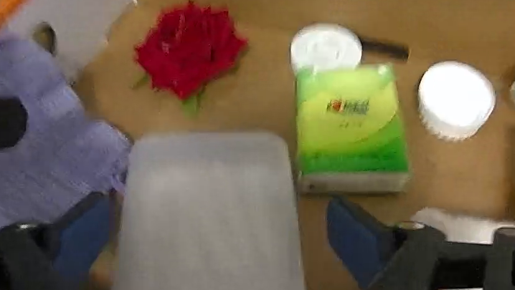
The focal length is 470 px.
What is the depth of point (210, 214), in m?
0.16
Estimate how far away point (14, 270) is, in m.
0.07
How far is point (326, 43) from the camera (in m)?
0.26
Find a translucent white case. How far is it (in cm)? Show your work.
Pixel: (213, 204)
Edges: (118, 240), (297, 224)
Span in pixels = √((297 - 118)² + (240 - 224)²) = 180 px
Real span ≈ 6.4 cm
Depth = focal length · real span / span in pixels = 470 · 6.4 / 180 = 16.7 cm
